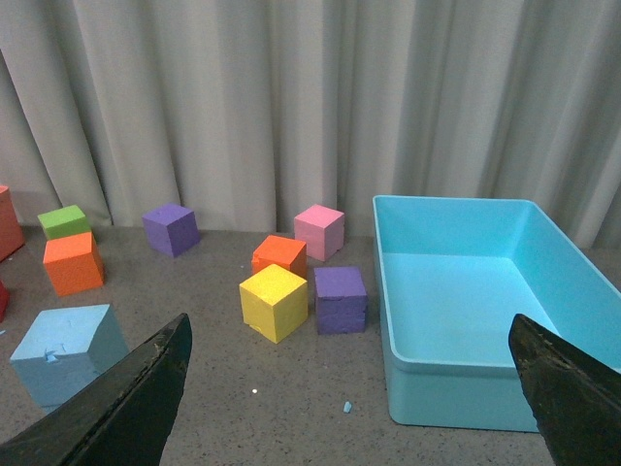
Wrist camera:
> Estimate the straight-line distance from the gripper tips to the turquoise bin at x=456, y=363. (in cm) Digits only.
24.9
